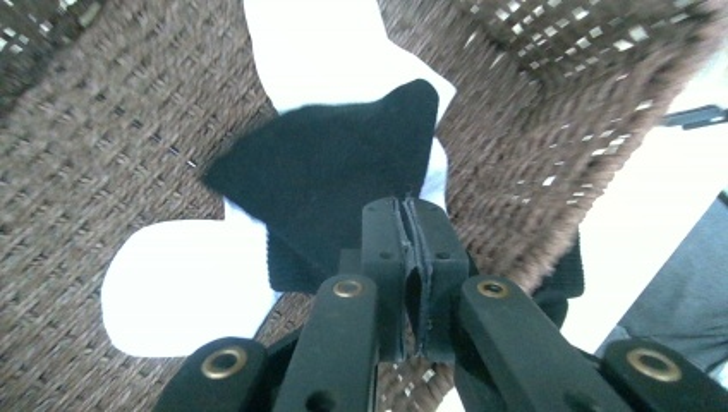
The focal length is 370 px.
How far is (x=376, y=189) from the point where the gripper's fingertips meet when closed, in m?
0.115

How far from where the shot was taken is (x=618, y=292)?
0.293 metres

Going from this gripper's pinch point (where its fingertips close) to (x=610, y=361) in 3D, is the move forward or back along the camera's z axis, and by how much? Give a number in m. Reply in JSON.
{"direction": "back", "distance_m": 0.057}

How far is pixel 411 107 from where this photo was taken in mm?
231

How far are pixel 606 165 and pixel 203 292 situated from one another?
8.57 inches

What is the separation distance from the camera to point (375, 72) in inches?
9.18

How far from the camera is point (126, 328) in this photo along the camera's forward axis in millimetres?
218

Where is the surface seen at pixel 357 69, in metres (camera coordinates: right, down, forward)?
(-0.003, -0.085, 0.232)

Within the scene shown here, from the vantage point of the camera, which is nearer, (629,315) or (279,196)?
(279,196)

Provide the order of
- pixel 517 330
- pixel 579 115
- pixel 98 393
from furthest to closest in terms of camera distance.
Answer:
pixel 98 393, pixel 579 115, pixel 517 330

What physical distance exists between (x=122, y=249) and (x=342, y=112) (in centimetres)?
15.5

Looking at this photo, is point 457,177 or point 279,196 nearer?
point 279,196

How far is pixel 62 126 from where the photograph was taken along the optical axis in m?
0.211

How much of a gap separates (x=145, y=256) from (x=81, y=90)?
10.3 centimetres

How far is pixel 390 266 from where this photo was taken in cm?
8.1

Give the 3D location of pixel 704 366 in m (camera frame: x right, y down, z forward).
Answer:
(0.377, 0.177, 0.407)

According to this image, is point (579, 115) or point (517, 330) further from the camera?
point (579, 115)

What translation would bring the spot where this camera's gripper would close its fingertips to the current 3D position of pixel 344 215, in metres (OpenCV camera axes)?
(-0.022, -0.001, 0.112)

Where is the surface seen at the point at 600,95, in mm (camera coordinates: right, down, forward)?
(118, -55, 183)

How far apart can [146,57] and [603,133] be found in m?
0.246

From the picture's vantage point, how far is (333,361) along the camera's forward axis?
54 millimetres

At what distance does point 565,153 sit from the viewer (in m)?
0.179

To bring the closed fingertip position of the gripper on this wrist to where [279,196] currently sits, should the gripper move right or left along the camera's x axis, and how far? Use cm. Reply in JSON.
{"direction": "left", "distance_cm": 6.1}

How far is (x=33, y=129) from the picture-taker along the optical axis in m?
0.209

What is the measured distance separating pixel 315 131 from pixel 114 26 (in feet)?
0.423

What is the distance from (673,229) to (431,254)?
0.320 metres

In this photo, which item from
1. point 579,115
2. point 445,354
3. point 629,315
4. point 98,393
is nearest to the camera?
point 445,354
